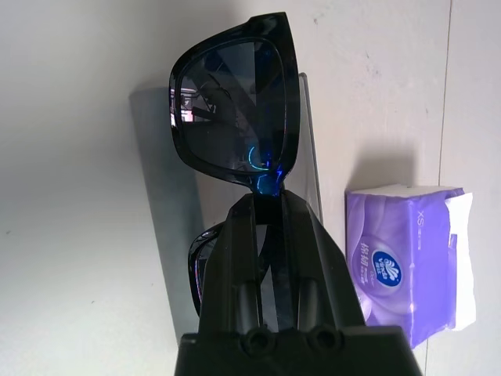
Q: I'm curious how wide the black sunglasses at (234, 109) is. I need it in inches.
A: I'd estimate 2.1 in.
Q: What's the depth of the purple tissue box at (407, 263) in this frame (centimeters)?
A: It's about 22.3 cm away.
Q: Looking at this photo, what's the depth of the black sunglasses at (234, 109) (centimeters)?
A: 12.5 cm from the camera.
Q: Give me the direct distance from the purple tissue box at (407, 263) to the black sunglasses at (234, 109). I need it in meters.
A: My estimate is 0.180 m.
